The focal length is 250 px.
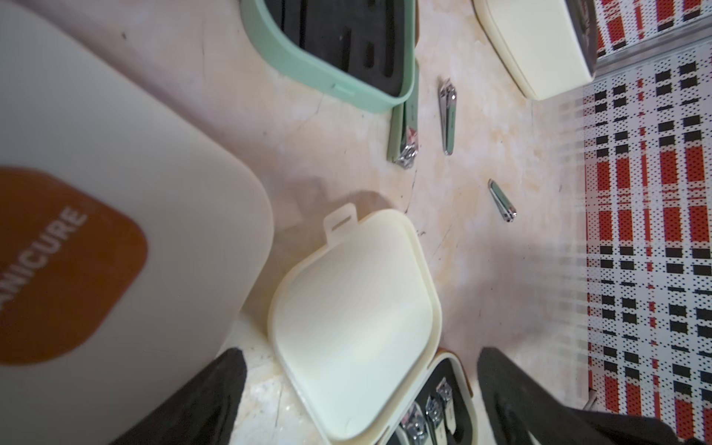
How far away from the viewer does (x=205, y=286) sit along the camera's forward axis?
0.083 meters

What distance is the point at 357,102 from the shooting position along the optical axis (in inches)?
5.96

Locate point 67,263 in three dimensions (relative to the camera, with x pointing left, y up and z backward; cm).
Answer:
(7.4, -1.0, -6.4)

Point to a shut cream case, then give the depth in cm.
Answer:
(545,52), 27.3 cm

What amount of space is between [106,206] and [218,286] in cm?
3.7

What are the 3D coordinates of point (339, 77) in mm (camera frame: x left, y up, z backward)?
(9, 69, -128)

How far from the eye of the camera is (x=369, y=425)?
5.97 inches

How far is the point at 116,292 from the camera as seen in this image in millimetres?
69

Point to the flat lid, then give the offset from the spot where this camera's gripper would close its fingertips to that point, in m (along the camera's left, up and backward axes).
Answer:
(354,308), offset (0.002, 0.001, -0.054)

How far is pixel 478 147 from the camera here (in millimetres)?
259

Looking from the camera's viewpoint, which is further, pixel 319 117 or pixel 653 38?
pixel 653 38

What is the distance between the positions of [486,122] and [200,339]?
0.997 ft

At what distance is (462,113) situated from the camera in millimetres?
241

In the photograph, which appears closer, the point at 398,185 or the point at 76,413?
the point at 76,413

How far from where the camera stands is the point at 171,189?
78mm

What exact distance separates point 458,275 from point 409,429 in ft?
0.387

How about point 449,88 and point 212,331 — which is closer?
point 212,331

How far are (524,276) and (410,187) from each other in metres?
0.244

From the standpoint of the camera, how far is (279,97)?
125mm
